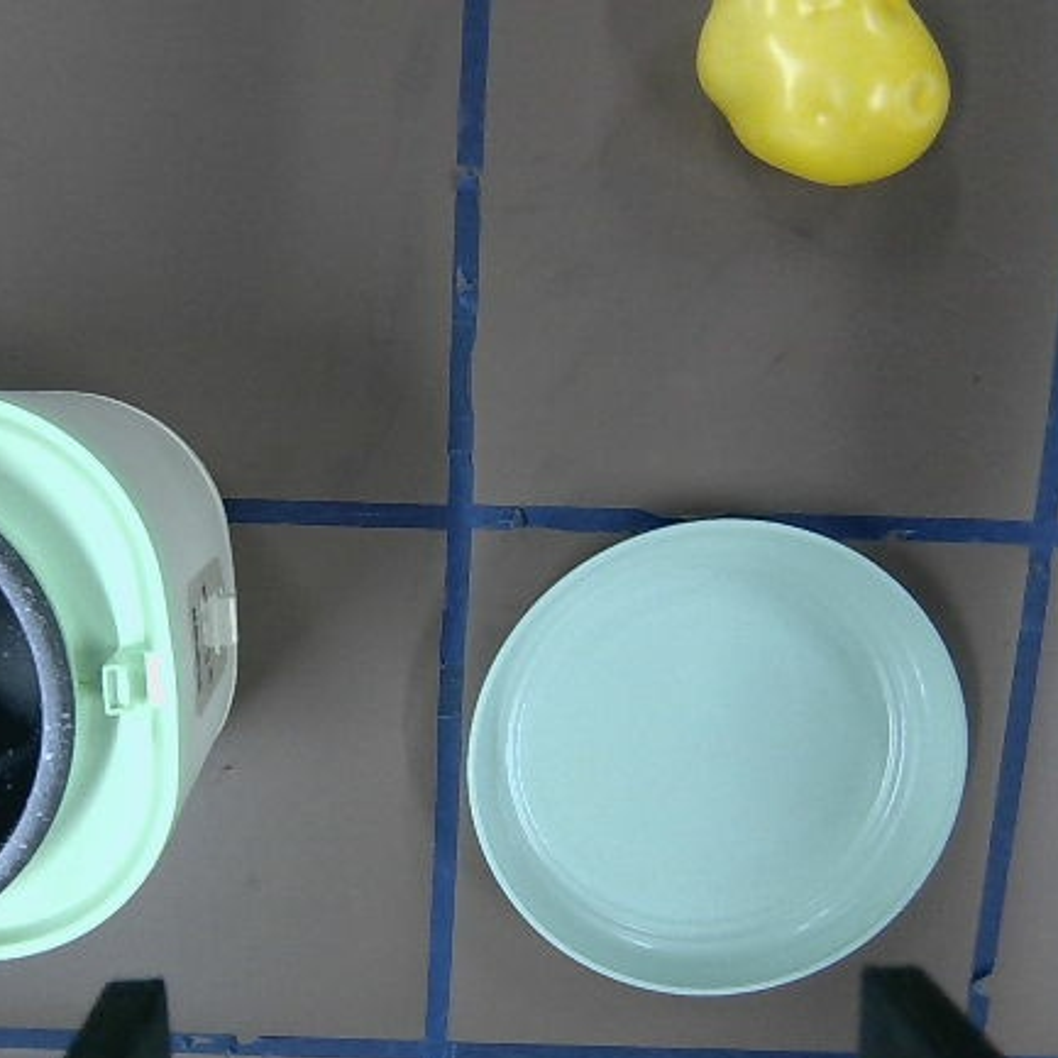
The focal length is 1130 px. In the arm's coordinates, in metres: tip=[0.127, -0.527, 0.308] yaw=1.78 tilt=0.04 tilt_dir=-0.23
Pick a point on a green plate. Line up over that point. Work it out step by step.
Green plate: at (719, 751)
Going straight down, the gripper lands at: (465, 632)
Error right in the image ≈ 0.106 m
Error up in the image ≈ -0.051 m
Image right, in the arm's axes = (cos(yaw), sin(yaw)) = (cos(1.78), sin(1.78)) = (-0.208, 0.978)
Image up, in the arm's axes = (-sin(yaw), cos(yaw)) = (-0.978, -0.208)
Move = error right * image right + error up * image up = 0.106 * (-0.208, 0.978) + (-0.051) * (-0.978, -0.208) = (0.028, 0.114) m
Target = tip + move = (0.127, -0.527) + (0.028, 0.114) = (0.155, -0.413) m
Length of the move = sqrt(0.028^2 + 0.114^2) = 0.117 m
Lined up before moving (within 0.02 m)? 0.117 >= 0.02, so no
